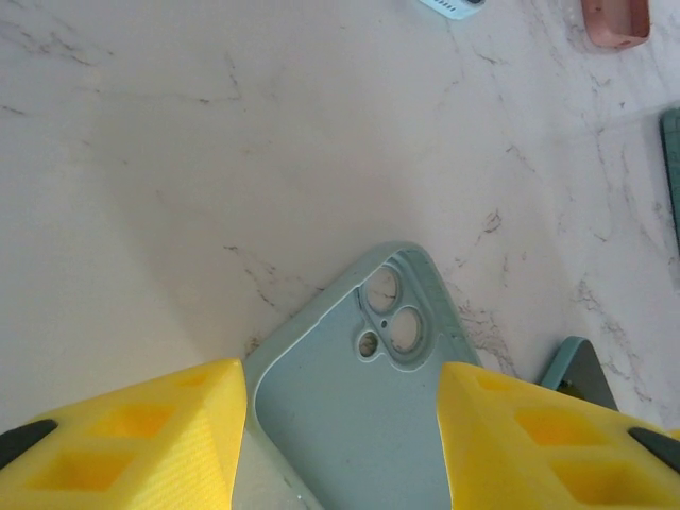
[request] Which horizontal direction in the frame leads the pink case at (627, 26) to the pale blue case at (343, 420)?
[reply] Left
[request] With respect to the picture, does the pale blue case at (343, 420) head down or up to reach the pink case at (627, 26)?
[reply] Up
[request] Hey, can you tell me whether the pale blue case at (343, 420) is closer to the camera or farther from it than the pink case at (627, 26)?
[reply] Closer
